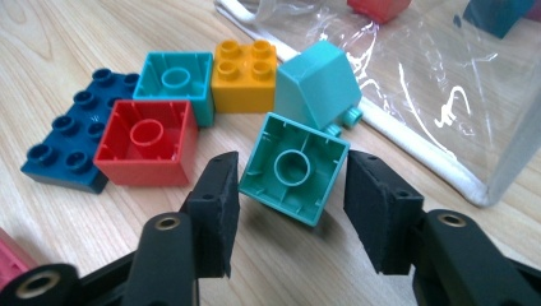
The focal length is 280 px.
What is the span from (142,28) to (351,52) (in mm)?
138

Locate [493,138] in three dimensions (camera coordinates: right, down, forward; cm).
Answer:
(11.3, -0.8, 14.0)

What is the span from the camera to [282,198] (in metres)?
0.103

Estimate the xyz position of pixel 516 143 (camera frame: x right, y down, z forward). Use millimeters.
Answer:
(88, -3, 99)

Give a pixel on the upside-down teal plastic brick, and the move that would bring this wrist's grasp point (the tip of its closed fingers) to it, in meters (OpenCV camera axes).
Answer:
[294,167], offset (-0.001, -0.002, -0.018)

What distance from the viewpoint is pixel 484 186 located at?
0.118m

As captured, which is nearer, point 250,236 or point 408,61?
point 250,236

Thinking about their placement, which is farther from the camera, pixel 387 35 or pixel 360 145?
pixel 387 35

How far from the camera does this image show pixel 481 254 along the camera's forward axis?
52 millimetres

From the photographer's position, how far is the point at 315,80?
117mm

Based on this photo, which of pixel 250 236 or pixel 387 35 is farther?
pixel 387 35

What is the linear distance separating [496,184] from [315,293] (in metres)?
0.084

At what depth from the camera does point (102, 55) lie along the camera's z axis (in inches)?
6.63

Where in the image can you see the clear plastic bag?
(448, 96)

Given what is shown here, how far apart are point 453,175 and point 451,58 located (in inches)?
3.62

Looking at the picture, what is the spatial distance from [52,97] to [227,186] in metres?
0.134

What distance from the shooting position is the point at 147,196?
11.9 centimetres

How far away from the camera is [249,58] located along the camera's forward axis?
141 mm

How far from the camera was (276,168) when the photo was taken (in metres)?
0.087
